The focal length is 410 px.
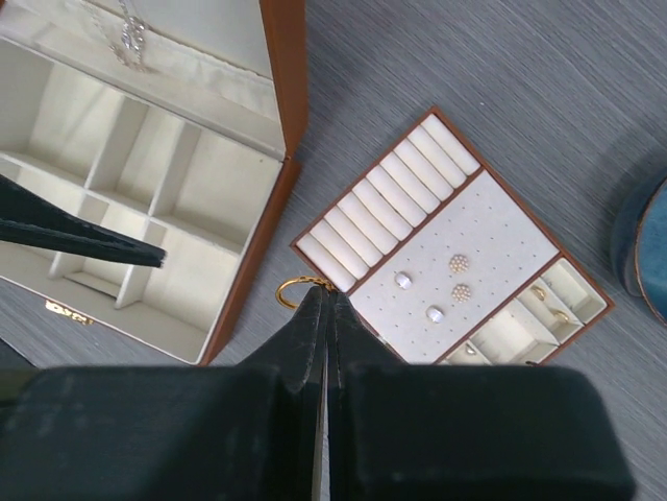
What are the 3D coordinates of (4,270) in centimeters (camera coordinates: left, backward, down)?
(25.4, -31.0, 1.6)

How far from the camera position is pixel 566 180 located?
0.329m

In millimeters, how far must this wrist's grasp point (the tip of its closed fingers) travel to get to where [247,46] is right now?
139

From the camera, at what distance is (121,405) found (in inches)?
1.27

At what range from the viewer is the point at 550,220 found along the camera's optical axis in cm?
33.4

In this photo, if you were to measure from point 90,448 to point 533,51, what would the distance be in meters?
0.377

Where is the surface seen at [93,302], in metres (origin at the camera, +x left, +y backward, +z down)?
(0.192, -0.321, 0.041)

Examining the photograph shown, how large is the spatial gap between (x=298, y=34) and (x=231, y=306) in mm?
199

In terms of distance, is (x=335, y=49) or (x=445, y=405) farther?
(x=335, y=49)

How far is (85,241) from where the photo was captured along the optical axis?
0.126 metres

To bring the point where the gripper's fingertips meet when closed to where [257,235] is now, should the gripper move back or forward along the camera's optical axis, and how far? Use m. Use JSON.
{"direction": "forward", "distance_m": 0.145}

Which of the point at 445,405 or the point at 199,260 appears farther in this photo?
the point at 199,260

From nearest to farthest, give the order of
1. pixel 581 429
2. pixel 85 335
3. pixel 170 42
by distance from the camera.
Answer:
pixel 581 429 < pixel 170 42 < pixel 85 335

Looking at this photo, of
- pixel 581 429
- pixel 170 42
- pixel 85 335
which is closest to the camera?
pixel 581 429

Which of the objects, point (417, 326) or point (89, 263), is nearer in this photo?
point (417, 326)

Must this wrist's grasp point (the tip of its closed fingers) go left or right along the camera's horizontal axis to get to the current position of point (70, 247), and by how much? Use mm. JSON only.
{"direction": "left", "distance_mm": 78}

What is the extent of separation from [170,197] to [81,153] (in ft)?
0.297

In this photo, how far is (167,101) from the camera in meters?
0.280

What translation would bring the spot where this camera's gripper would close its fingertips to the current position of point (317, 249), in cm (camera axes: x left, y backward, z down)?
(1.2, -18.0, -1.8)

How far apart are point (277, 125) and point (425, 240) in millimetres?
141

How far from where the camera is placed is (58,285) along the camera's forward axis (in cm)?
32.2

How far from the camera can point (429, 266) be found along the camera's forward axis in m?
0.322

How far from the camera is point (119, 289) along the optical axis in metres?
0.353

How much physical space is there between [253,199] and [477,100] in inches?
7.84

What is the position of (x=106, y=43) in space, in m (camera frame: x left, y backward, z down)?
(0.146, -0.258, -0.132)

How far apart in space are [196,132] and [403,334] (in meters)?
0.235

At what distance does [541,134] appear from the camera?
326 millimetres
